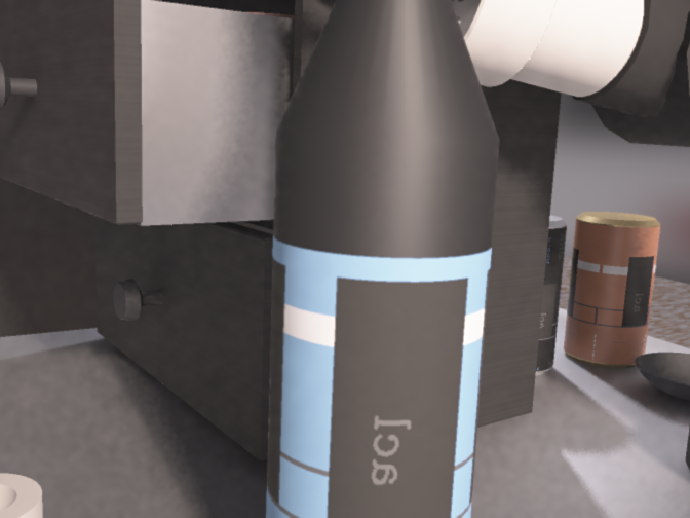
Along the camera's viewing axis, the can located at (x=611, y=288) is 605 mm out.
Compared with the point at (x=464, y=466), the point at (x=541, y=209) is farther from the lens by 228 mm.
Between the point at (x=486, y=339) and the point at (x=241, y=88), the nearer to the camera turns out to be the point at (x=241, y=88).
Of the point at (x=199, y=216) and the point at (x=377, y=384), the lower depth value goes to the point at (x=377, y=384).
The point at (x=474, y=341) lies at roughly 250 mm from the camera.
